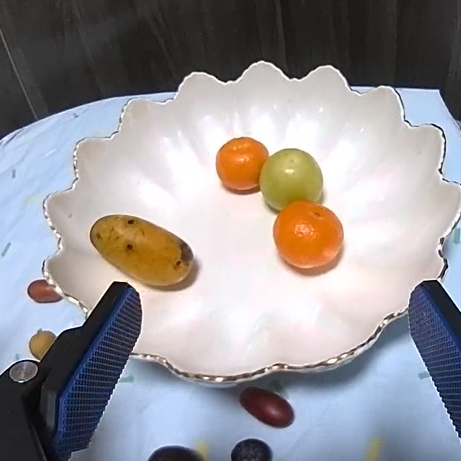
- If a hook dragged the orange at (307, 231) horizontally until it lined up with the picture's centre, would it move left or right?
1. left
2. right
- 1.
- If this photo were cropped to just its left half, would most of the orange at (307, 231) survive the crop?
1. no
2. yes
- 1.
